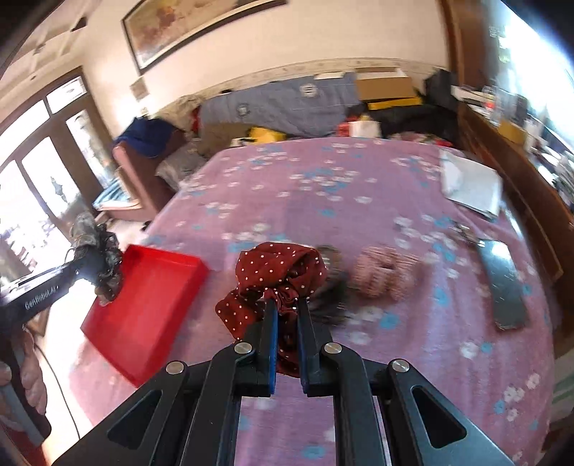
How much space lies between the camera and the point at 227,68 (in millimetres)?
1480

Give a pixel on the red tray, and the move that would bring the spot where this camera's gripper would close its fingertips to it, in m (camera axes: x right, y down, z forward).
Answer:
(151, 298), offset (-0.245, 0.057, 0.217)

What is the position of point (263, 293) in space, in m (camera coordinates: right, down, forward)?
(-0.012, 0.028, 0.131)

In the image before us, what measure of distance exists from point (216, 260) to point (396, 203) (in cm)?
35.0

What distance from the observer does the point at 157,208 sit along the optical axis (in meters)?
1.763

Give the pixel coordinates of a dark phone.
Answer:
[502,283]

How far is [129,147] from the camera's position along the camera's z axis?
1306 mm

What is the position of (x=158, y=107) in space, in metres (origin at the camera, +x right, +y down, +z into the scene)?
(-1.561, -1.739, 1.994)

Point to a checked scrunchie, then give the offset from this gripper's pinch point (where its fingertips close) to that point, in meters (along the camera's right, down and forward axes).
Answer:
(384,272), offset (0.126, -0.004, 0.129)

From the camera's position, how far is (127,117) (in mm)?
2182

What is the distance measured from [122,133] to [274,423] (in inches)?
81.50

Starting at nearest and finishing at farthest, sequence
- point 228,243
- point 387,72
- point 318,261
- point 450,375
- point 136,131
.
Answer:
point 318,261
point 450,375
point 228,243
point 387,72
point 136,131

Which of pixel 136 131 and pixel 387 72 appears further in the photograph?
pixel 136 131

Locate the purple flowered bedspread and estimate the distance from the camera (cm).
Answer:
[323,186], 45.2 cm

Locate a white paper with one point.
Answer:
(470, 186)

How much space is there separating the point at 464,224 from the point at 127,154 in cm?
199.4

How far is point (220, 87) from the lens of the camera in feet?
5.391

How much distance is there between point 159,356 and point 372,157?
60.8 centimetres

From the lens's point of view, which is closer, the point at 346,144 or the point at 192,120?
the point at 346,144

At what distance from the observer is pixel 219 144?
5.278 ft

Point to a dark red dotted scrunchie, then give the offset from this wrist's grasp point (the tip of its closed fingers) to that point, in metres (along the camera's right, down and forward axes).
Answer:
(280,269), offset (-0.003, -0.023, 0.000)

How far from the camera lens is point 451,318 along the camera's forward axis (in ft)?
0.705

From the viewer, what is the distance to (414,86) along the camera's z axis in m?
0.795
